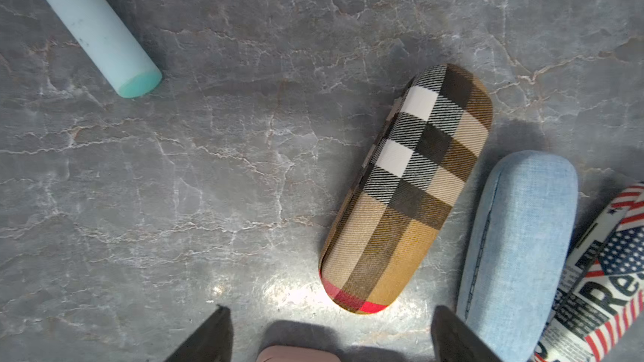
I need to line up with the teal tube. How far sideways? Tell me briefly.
Estimate: 12.1 centimeters to the left.

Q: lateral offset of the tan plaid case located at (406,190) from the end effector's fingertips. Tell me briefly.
Best guess: 4.7 centimeters to the right.

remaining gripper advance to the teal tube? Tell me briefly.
8.7 centimeters more.

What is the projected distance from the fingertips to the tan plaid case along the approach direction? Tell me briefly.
About 6.6 centimeters, forward only.

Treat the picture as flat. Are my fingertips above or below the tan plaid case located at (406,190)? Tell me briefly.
In the picture, the fingertips are below the tan plaid case located at (406,190).

